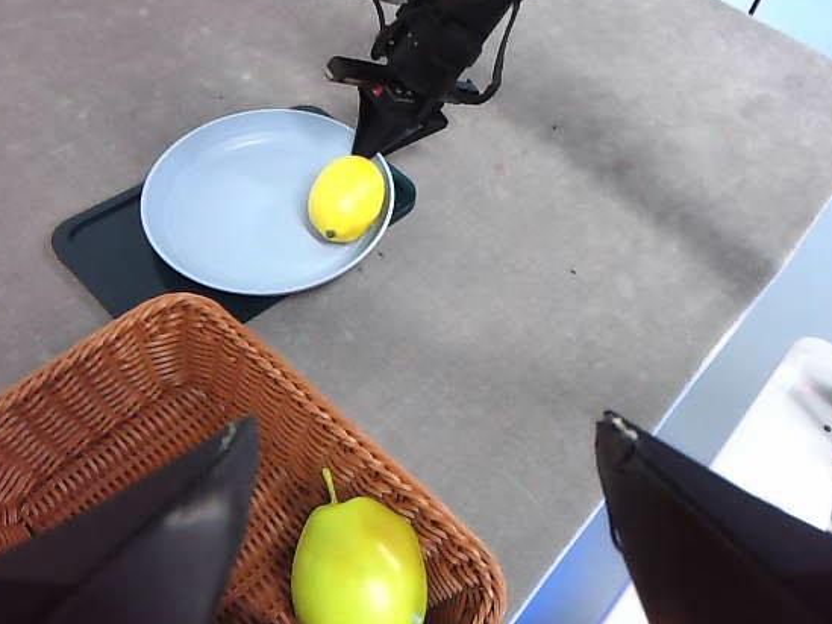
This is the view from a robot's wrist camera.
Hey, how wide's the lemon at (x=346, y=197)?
My estimate is 0.057 meters.
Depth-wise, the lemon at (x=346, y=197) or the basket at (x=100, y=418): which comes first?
It looks like the basket is nearer.
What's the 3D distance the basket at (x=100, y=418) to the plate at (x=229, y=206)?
I get 0.216 meters.
